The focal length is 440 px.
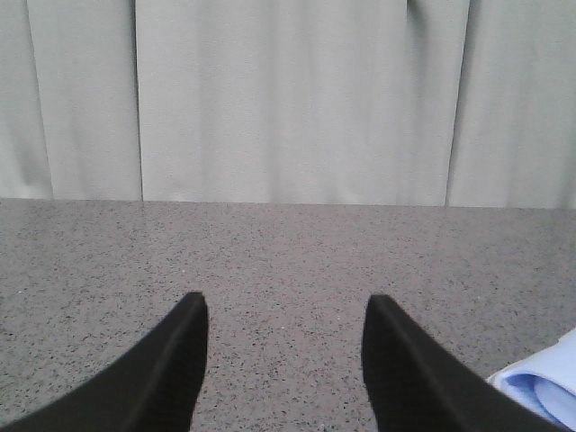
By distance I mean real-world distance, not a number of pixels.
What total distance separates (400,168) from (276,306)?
32.5 centimetres

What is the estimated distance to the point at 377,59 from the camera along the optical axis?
1.879 feet

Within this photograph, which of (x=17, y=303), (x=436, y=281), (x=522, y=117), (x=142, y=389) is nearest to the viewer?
(x=142, y=389)

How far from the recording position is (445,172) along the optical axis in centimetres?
63.9

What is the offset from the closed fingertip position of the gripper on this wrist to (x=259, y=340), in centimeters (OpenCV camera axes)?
(-2.3, 8.3, 24.4)

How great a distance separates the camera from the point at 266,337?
1.194 ft

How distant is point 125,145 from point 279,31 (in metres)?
0.251

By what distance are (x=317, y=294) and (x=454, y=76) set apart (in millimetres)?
354

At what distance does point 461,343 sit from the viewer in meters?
0.366

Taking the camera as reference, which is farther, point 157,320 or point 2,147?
point 2,147

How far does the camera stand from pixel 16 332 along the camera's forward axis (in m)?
0.360

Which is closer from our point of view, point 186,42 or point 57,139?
point 186,42

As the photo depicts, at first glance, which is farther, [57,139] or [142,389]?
[57,139]

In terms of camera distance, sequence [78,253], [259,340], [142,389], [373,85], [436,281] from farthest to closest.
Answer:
[373,85], [78,253], [436,281], [259,340], [142,389]

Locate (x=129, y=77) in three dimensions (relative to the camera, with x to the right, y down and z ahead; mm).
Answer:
(-200, -151, 560)

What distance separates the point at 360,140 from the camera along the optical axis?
0.612m

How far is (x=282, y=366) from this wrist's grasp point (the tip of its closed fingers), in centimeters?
23.5

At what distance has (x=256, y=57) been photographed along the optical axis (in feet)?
1.873

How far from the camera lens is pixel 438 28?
1.835ft

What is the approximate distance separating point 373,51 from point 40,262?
18.01 inches

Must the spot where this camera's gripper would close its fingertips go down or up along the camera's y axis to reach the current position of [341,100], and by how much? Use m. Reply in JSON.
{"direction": "up", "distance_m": 0.163}

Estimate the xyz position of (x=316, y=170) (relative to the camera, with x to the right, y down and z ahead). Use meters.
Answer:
(0.040, -0.039, 0.635)

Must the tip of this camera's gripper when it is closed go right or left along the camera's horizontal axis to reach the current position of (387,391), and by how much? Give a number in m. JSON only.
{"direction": "right", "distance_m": 0.021}

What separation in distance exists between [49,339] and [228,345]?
14.0cm

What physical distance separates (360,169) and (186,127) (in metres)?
0.246

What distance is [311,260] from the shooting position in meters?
0.487

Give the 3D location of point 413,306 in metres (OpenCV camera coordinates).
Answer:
(0.115, 0.100, 0.412)
